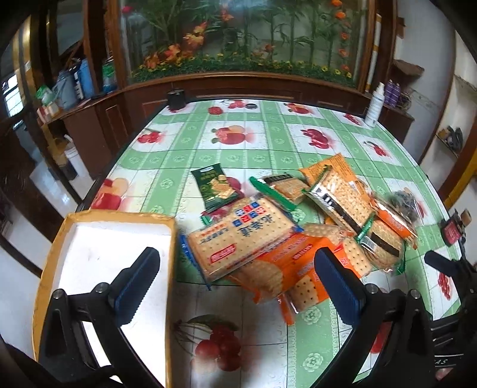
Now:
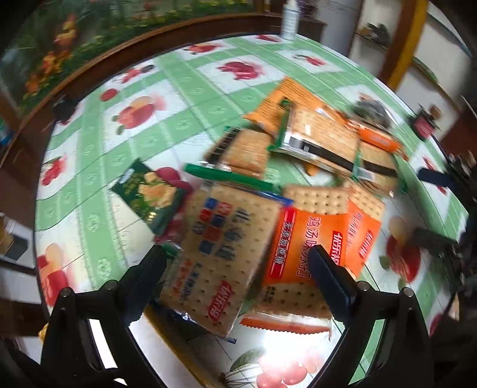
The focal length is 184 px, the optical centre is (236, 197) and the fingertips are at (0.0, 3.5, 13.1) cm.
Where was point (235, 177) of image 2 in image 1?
[275, 194]
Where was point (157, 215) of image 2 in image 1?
[215, 200]
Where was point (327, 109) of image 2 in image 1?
[358, 184]
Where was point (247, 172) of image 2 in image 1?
[283, 195]
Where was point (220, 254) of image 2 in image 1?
[242, 230]
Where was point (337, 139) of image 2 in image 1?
[354, 204]
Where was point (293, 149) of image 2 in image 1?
[318, 197]
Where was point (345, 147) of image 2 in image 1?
[358, 213]
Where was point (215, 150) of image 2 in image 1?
[271, 179]
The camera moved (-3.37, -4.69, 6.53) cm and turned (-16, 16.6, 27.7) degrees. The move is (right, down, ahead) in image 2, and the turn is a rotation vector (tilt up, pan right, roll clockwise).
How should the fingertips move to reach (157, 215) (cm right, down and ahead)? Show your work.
Match in image 1: (215, 200)
Lens distortion: small
Without the rotation = (215, 200) rotated by (16, -16.6, -27.7) degrees = (149, 172)
Disparity in y = 172 − 215 = -43 px
Pixels from centre = 172 − 197 = -25 px
Depth = (focal length × move down − pixels from centre × move ahead) / disparity = (184 × (-4.69) − (-25) × 6.53) / (-43) = (-862.96 − (-163.25)) / (-43) = -699.71 / (-43) = 16.3 cm
Right of the camera ≈ -7.5 cm
Down from the camera ≈ 1.7 cm
Offset = (right, down, depth) − fingertips = (-7.5, 1.7, 16.3) − (0.0, 3.5, 13.1) = (-7.5, -1.8, 3.2) cm
If I closed now, would that point be between the fingertips? no
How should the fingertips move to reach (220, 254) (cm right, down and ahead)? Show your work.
Match in image 1: (242, 230)
Lens distortion: small
Without the rotation = (242, 230) rotated by (16, -16.6, -27.7) degrees = (192, 186)
Disparity in y = 186 − 254 = -68 px
Pixels from centre = 186 − 197 = -11 px
Depth = (focal length × move down − pixels from centre × move ahead) / disparity = (184 × (-4.69) − (-11) × 6.53) / (-68) = (-862.96 − (-71.83)) / (-68) = -791.13 / (-68) = 11.6 cm
Right of the camera = (x − centre x) × depth / focal length = (220 − 236) × 11.6 / 184 = -1.0 cm
Down from the camera = (y − centre y) × depth / focal length = (254 − 197) × 11.6 / 184 = 3.6 cm
Offset = (right, down, depth) − fingertips = (-1.0, 3.6, 11.6) − (0.0, 3.5, 13.1) = (-1.0, 0.1, -1.5) cm
If I closed now, would that point be between the fingertips? yes
